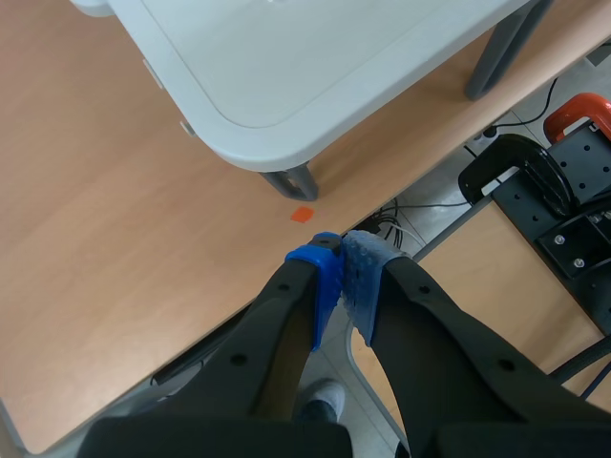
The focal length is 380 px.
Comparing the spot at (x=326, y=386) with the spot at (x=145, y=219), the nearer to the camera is the spot at (x=145, y=219).
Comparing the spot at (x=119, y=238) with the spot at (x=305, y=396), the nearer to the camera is the spot at (x=119, y=238).
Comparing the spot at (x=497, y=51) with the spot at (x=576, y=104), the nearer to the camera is the spot at (x=497, y=51).
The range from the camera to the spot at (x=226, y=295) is 0.477 meters.
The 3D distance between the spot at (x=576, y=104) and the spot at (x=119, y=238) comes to 0.587 meters.
